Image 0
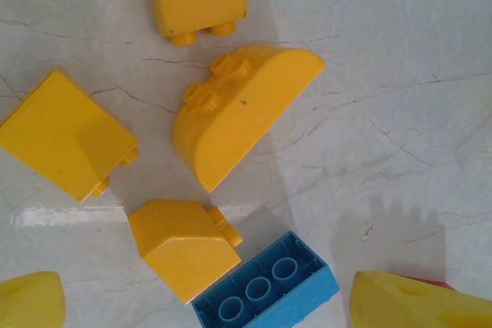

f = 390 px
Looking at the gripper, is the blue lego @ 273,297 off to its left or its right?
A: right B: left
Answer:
A
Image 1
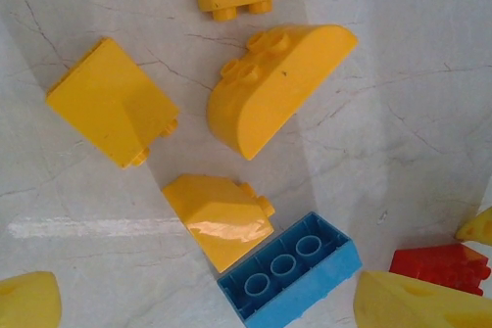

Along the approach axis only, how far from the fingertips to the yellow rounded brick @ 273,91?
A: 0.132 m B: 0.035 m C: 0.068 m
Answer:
C
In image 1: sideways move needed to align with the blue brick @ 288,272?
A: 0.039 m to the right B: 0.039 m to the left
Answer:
A
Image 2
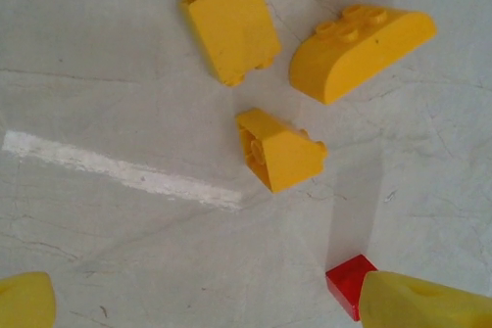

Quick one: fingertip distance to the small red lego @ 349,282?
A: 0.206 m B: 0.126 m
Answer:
A
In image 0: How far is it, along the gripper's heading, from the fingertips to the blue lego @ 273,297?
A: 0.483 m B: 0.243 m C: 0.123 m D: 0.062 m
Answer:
D
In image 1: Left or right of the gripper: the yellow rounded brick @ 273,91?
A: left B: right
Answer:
B
